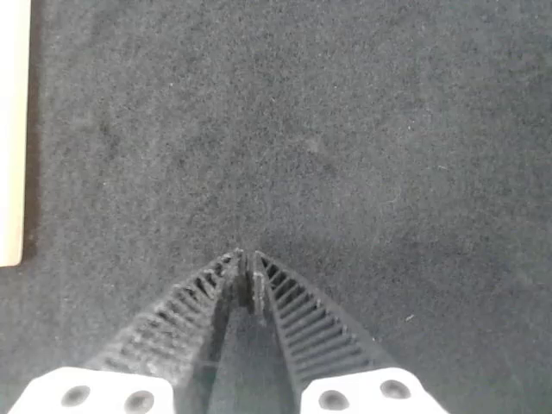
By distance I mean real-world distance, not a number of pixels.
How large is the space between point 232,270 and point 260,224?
0.039 meters

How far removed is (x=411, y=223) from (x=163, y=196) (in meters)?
0.097

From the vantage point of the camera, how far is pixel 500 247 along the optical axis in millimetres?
151

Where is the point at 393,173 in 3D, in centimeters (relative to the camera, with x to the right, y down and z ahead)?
(4.8, -1.1, 15.2)

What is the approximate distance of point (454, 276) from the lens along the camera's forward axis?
0.496 feet

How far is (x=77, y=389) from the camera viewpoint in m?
0.072

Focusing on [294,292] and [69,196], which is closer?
[294,292]

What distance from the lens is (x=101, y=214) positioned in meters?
0.152

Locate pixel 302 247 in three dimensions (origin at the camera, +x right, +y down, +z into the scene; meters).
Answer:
(0.012, 0.018, 0.152)

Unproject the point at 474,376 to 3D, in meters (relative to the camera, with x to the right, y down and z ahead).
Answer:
(0.077, 0.067, 0.149)

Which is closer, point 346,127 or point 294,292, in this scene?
point 294,292

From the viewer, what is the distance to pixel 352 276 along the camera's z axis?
0.496 ft

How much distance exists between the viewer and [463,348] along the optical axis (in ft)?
0.492

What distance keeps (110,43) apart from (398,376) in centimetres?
15.2

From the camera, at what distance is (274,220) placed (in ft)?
0.500

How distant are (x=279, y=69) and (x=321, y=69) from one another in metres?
0.017

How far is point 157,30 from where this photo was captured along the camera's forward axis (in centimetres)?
15.5

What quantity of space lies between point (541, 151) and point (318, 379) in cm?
13.2

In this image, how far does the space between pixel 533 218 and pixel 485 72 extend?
5.9 cm

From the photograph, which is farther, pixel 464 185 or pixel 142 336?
pixel 464 185

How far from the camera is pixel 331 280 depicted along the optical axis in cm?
15.1
